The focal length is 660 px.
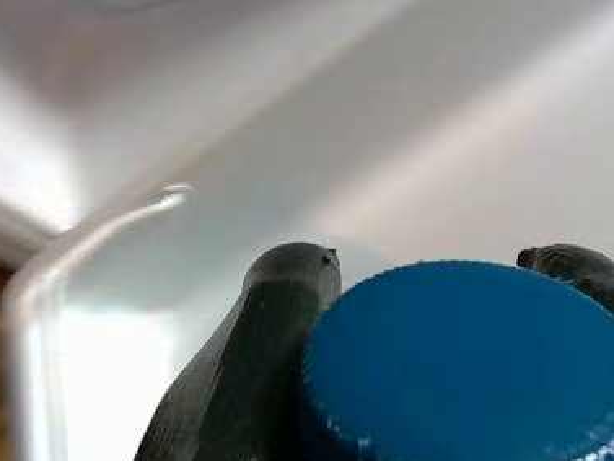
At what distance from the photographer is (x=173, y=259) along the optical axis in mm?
299

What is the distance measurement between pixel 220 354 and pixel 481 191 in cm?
20.0

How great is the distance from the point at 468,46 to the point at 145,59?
0.242 metres

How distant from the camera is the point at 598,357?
59mm

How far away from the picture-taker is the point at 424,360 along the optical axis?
0.200 ft

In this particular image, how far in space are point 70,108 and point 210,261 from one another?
20.6 cm

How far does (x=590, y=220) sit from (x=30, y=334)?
21.7cm

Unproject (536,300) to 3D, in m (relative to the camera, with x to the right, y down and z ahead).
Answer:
(0.023, 0.007, 0.064)

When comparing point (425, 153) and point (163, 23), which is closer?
point (425, 153)

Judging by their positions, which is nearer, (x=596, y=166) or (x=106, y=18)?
(x=596, y=166)

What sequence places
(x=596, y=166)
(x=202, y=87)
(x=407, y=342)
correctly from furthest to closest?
1. (x=202, y=87)
2. (x=596, y=166)
3. (x=407, y=342)

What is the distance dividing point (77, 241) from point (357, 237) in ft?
0.389

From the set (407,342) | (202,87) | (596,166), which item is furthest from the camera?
(202,87)

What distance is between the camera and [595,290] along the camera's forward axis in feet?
0.245

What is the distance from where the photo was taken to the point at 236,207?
292 mm

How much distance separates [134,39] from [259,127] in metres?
0.212

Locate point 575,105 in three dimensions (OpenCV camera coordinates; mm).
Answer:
(104, -49, 245)

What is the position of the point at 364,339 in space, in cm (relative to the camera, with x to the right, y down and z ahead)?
(0.6, 1.1, 6.4)

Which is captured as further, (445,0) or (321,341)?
(445,0)

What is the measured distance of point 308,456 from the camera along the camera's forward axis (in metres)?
0.062

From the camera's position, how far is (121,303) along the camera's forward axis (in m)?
0.299

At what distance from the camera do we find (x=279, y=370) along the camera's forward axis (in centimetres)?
6.6

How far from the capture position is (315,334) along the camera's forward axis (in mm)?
66
